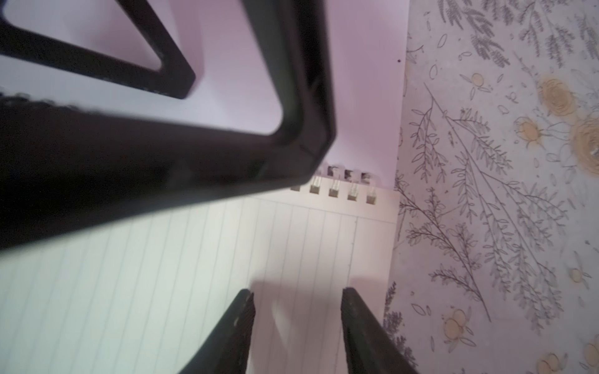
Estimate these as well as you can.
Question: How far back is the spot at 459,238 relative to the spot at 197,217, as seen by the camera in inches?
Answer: 0.8

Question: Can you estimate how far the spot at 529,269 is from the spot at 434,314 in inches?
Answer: 2.8

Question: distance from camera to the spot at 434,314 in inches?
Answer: 4.6

